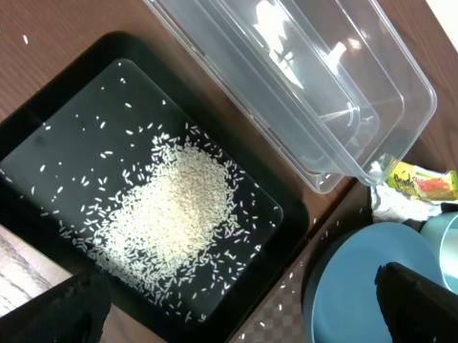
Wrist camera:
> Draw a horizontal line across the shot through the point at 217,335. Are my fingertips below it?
no
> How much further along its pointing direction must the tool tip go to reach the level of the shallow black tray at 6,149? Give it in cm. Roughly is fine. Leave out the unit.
17
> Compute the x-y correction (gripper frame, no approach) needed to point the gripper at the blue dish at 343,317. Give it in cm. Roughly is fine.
13 right; 27 down
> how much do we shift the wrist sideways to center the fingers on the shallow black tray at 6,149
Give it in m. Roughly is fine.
0.20 left
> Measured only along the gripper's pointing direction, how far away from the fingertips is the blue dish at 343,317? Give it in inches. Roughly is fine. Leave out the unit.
8
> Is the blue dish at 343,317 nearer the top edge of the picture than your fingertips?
no
